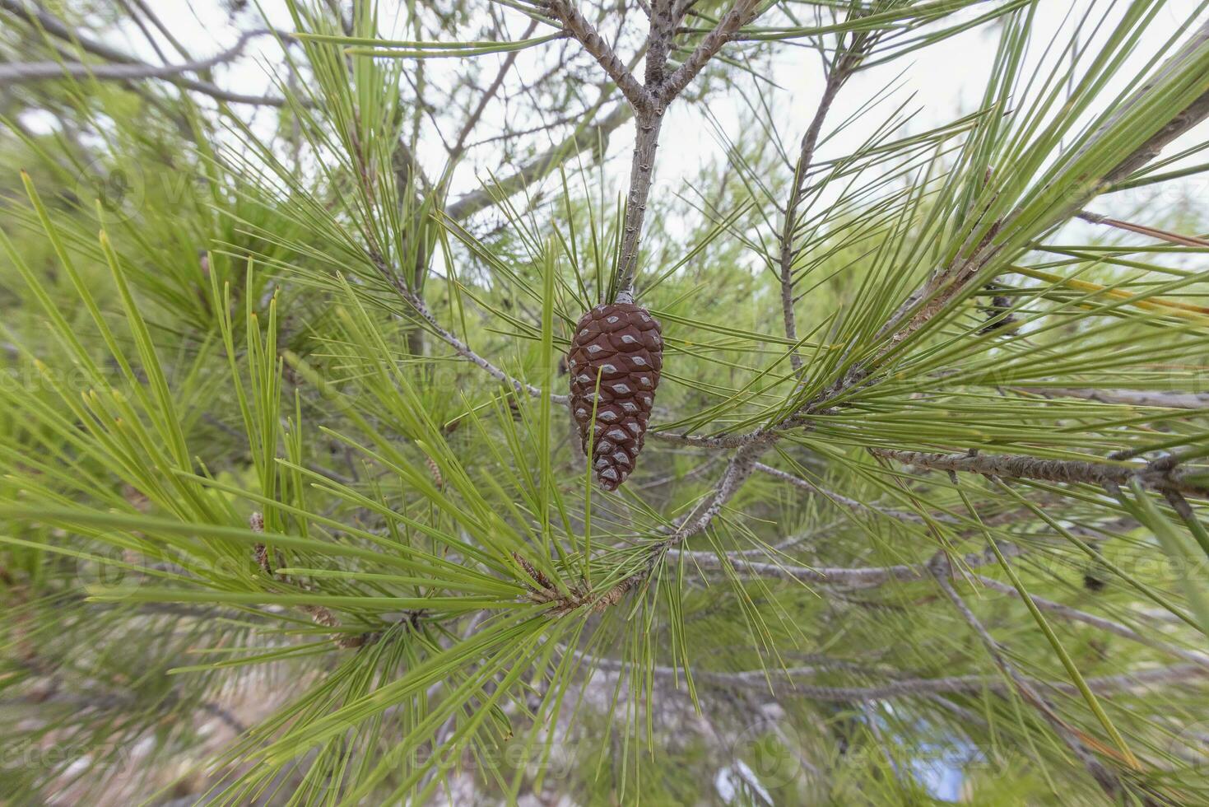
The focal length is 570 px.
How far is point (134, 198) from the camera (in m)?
0.342
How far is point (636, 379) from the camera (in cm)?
24.5
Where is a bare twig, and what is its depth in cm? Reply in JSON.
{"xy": [919, 683], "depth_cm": 42.8}
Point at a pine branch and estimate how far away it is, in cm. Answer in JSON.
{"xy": [835, 571], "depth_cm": 39.1}
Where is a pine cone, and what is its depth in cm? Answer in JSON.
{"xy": [619, 384], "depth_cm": 24.4}
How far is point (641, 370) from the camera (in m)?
0.246
